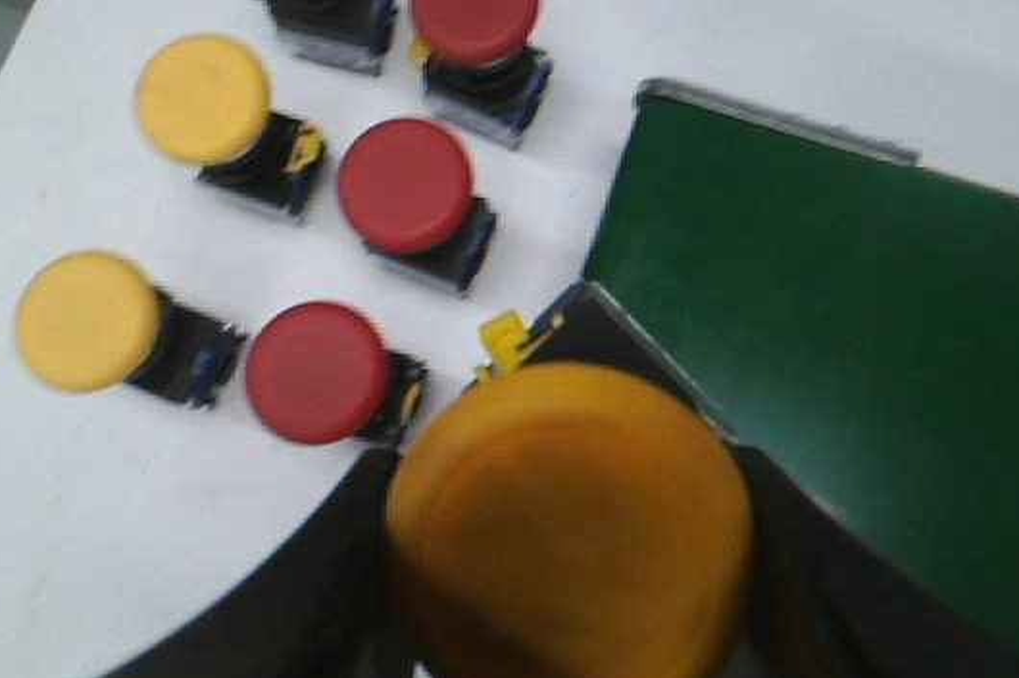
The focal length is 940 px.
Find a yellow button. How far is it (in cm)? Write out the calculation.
Location: (570, 548)
Edge pixels: (391, 552), (748, 552)
Size in the image = 748 - 391 = 357 px
True size ≈ 3.7 cm
Distance = focal length × true size / size in the image = 940 × 3.7 / 357 = 9.7 cm
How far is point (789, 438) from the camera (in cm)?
25.3
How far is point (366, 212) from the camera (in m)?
0.259
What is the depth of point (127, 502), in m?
0.320
